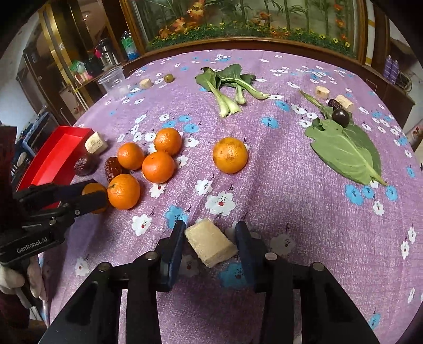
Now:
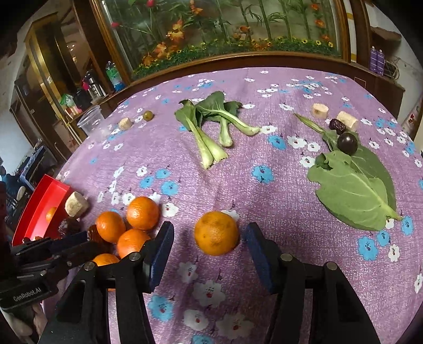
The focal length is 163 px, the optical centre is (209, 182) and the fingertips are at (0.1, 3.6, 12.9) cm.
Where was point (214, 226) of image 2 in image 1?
[230, 144]
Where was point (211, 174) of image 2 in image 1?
[227, 121]
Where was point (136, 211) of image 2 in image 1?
[164, 136]
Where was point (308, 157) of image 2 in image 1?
[306, 121]
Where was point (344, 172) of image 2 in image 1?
[335, 133]
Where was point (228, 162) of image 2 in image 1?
[241, 114]
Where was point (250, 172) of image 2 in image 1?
[259, 120]
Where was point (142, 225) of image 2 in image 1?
[168, 148]
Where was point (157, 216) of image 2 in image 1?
[181, 145]
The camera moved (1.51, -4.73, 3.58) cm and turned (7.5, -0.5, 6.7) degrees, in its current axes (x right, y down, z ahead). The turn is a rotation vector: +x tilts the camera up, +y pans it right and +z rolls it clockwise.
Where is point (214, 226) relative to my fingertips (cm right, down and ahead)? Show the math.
Match in image 1: (230, 144)
Lens distortion: small
With the camera's turn undone = (230, 144) rotated by (-7.5, 0.5, -6.7) degrees = (228, 164)
Parallax in y = 164 − 226 = -62 px
Pixels from centre = 164 − 182 = -18 px
Depth = (focal length × move down − pixels from centre × move ahead) ÷ parallax = (163 × (-4.73) − (-18) × 3.58) ÷ (-62) = (-770.99 − (-64.44)) ÷ (-62) = -706.55 ÷ (-62) = 11.4 cm
Right of the camera = (x − centre x) × depth ÷ focal length = (214 − 209) × 11.4 ÷ 163 = 0.3 cm
Down from the camera = (y − centre y) × depth ÷ focal length = (226 − 182) × 11.4 ÷ 163 = 3.1 cm
Offset = (right, down, depth) − fingertips = (0.3, 3.1, 11.4) − (0.1, 3.6, 12.9) = (0.2, -0.5, -1.5) cm
Between the fingers? yes
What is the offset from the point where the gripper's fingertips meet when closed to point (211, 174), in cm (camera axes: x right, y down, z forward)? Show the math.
Match in image 1: (227, 121)
Lens distortion: too large to triangulate
Depth ≈ 17.4 cm
Right of the camera = (x − centre x) × depth ÷ focal length = (211 − 209) × 17.4 ÷ 163 = 0.2 cm
Down from the camera = (y − centre y) × depth ÷ focal length = (174 − 182) × 17.4 ÷ 163 = -0.9 cm
Offset = (right, down, depth) − fingertips = (0.2, -0.9, 17.4) − (0.1, 3.6, 12.9) = (0.1, -4.5, 4.5) cm
Between the fingers? no
